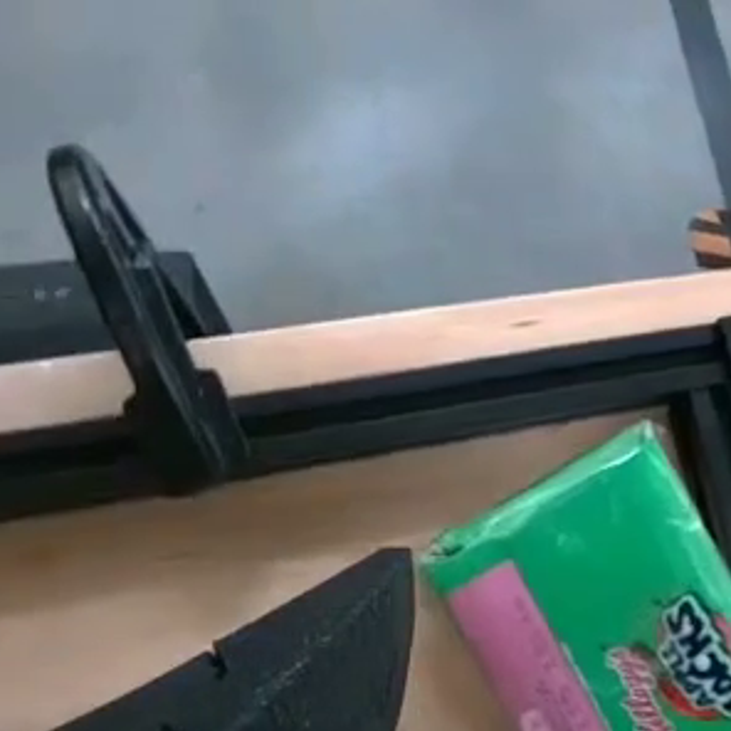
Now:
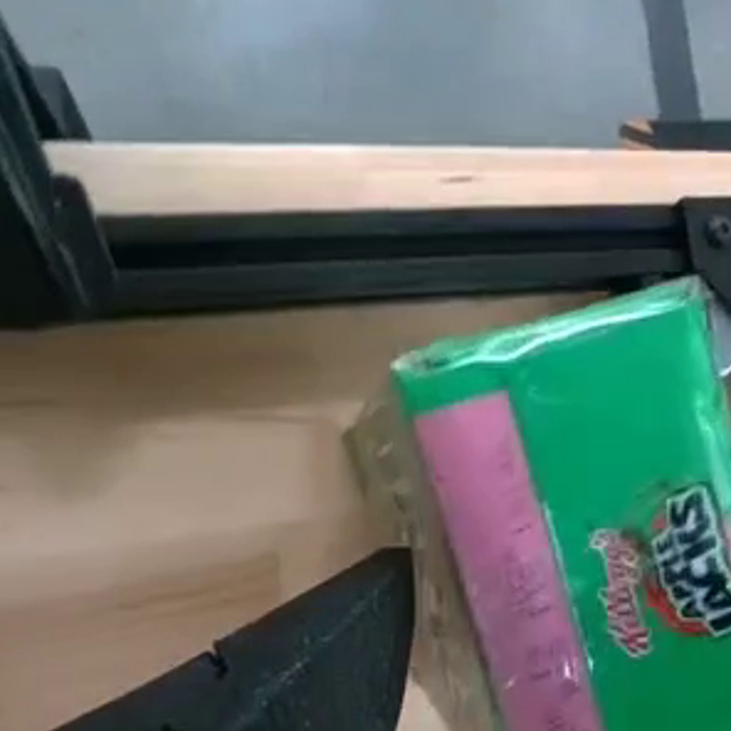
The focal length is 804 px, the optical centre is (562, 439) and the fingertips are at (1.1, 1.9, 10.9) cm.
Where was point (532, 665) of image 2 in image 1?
out of view
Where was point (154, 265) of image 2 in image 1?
[276, 432]
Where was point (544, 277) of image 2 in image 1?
[605, 401]
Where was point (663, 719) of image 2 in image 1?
out of view
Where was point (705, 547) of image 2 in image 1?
[703, 644]
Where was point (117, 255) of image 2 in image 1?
[246, 427]
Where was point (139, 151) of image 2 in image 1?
[260, 337]
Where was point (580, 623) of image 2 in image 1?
[612, 730]
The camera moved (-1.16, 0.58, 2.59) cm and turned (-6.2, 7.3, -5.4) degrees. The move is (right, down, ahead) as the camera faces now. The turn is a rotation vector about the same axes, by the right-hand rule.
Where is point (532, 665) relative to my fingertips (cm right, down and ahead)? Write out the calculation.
Same point in image 1: out of view, so can't triangulate
Depth by eye ~ 9.7 cm
Right of the camera = (x - centre x) * depth / focal length = (532 - 562) * 9.7 / 804 = -0.4 cm
Down from the camera = (y - centre y) * depth / focal length = (665 - 439) * 9.7 / 804 = 2.7 cm
Offset = (right, down, depth) - fingertips = (-0.4, 2.7, 9.7) - (1.1, 1.9, 10.9) = (-1.5, 0.8, -1.2) cm
Is that point where the fingertips would close? yes
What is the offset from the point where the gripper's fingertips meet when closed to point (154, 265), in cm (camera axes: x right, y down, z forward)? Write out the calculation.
Same point in image 1: (276, 432)
Lens distortion: small
With the camera's turn undone = (276, 432) rotated by (6.2, -7.3, 5.4) degrees = (158, 308)
Parallax in y = 308 - 265 = 43 px
Pixels from centre = 308 - 439 = -131 px
Depth = (focal length * move down - pixels from centre * move ahead) / parallax = (804 * 0.58 - (-131) * 2.59) / 43 = (466.32 - (-339.29)) / 43 = 805.61 / 43 = 18.7 cm
Right of the camera = (x - centre x) * depth / focal length = (154 - 562) * 18.7 / 804 = -9.5 cm
Down from the camera = (y - centre y) * depth / focal length = (265 - 439) * 18.7 / 804 = -4.0 cm
Offset = (right, down, depth) - fingertips = (-9.5, -4.0, 18.7) - (1.1, 1.9, 10.9) = (-10.6, -5.9, 7.8) cm
Is that point where the fingertips would close? no
